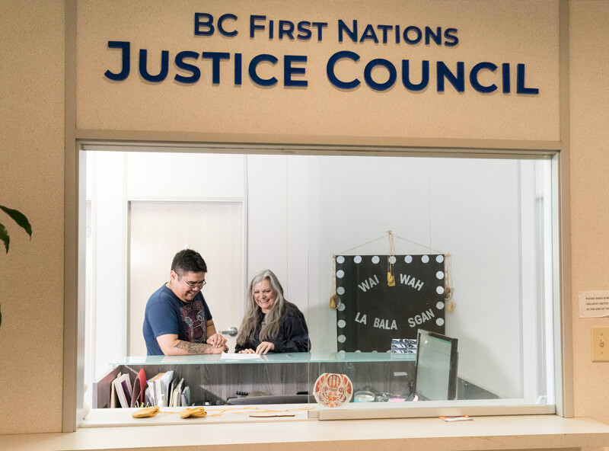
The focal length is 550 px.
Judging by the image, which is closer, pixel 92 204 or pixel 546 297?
pixel 546 297

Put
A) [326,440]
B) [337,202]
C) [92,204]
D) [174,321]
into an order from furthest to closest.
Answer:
[92,204], [174,321], [337,202], [326,440]

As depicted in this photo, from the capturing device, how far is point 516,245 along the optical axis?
2.32 metres

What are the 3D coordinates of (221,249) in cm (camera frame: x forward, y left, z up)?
(485, 72, -21)

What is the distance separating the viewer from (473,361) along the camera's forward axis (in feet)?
7.47

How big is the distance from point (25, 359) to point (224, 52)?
1332 mm

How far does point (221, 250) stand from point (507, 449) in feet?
10.7

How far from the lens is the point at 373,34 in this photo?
2.14 meters

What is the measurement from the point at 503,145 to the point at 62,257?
1729 millimetres

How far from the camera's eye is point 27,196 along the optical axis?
2.00m

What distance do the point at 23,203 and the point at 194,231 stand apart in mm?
2851

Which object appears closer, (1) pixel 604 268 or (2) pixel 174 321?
(1) pixel 604 268

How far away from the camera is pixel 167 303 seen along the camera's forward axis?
3840 mm

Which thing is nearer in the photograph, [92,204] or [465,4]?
[465,4]

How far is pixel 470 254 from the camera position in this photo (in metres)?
2.29

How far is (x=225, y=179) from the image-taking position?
482 cm

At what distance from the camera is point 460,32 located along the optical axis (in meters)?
2.18

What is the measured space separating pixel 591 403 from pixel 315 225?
131cm

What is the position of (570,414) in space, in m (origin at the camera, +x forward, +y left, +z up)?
(2.18, -1.05, -0.74)

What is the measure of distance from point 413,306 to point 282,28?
122cm

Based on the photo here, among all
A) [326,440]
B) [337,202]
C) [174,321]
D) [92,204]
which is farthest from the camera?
[92,204]

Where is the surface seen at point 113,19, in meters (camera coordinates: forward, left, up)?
(2.05, 0.71, 0.76)

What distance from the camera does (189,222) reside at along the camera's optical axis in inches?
191
